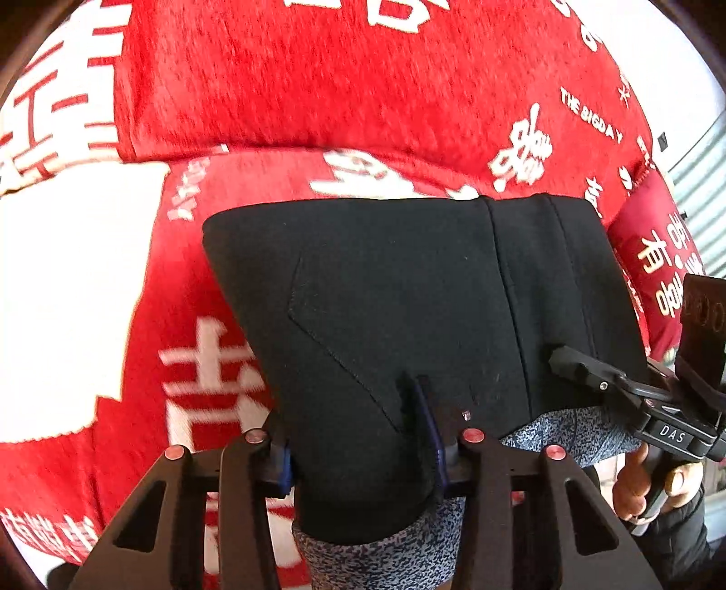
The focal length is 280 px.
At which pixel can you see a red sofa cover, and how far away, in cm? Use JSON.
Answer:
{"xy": [318, 91], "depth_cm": 26.8}

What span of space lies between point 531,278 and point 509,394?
0.07 meters

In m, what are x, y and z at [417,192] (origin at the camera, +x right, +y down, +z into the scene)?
(0.076, -0.165, 0.374)

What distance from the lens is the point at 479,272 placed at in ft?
0.49

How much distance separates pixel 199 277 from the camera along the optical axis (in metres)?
0.21

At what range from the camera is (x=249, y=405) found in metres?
0.18

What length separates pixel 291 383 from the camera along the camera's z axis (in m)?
0.10

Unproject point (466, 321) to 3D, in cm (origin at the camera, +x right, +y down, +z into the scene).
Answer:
(5.3, 0.8, 13.9)

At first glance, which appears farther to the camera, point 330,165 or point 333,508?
point 330,165

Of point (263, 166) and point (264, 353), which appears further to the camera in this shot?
point (263, 166)

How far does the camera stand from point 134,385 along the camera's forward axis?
151mm

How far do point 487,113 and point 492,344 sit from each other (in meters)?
0.41

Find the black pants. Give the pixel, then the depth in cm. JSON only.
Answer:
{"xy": [409, 295], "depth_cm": 13.5}

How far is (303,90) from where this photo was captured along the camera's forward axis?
26.2cm

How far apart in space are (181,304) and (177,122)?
0.852ft

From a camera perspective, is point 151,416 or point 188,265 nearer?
point 151,416

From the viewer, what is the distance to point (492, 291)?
0.15 metres

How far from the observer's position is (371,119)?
323 millimetres

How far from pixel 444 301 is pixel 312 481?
10.4cm
